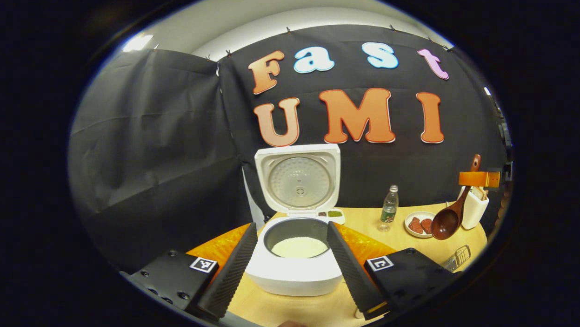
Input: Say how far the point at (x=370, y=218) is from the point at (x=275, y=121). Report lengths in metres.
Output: 0.795 m.
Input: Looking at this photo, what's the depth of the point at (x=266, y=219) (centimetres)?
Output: 116.4 cm.
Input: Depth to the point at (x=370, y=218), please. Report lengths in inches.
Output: 23.2 in.
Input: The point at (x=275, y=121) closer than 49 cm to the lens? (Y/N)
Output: N.
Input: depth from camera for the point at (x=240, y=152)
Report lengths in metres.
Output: 1.049 m.
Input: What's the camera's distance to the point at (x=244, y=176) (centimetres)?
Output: 109.0 cm.
